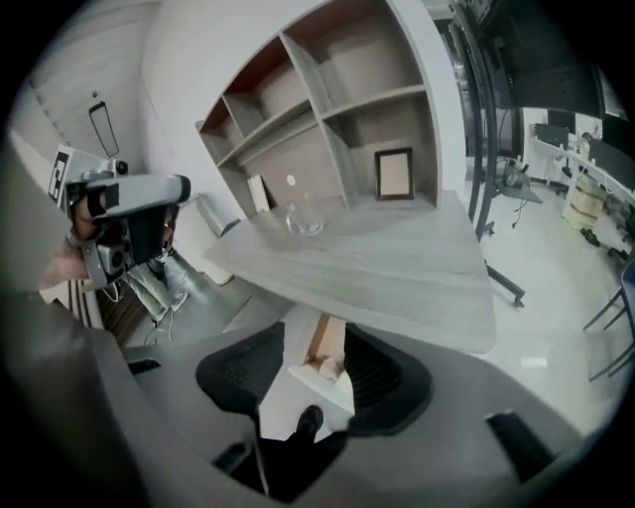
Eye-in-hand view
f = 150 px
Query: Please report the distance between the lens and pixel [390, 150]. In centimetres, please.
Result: Roughly 37.9 centimetres
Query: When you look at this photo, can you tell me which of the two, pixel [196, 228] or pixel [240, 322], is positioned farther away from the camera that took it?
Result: Pixel [196, 228]
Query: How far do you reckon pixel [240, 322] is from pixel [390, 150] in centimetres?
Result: Roughly 115.6 centimetres
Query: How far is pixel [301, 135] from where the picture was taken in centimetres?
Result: Roughly 47.7 centimetres
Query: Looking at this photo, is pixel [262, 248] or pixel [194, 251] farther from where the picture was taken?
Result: Pixel [194, 251]
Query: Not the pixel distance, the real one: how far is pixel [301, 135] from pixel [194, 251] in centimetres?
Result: Roughly 122.8 centimetres
